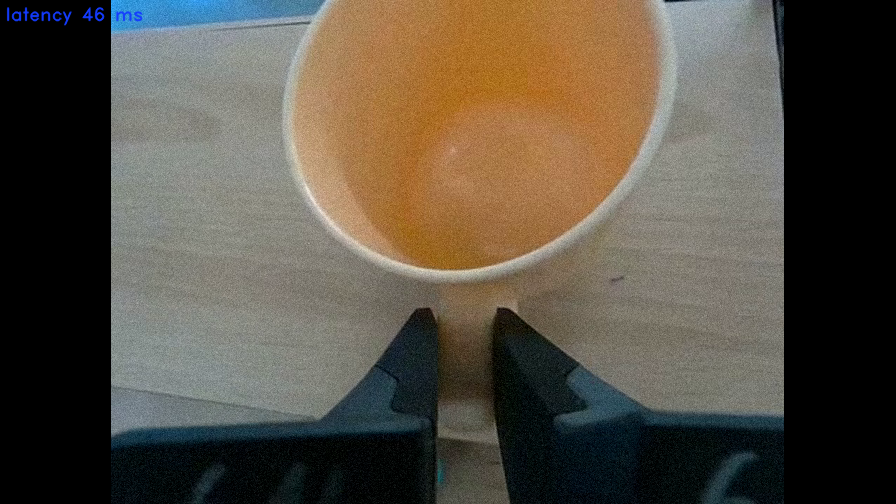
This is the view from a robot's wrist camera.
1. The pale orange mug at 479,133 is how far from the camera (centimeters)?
15.5
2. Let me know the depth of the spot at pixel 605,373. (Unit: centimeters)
17.4
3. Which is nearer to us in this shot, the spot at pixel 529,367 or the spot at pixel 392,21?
spot at pixel 529,367
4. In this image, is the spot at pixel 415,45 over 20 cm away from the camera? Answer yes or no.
No.
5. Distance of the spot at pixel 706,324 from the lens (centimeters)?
17.3
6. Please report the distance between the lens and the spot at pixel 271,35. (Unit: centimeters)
24.6
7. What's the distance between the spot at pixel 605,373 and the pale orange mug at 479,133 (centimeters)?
10.1
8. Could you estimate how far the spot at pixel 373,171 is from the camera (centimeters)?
13.9
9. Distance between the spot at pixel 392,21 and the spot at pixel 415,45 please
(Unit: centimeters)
1.0
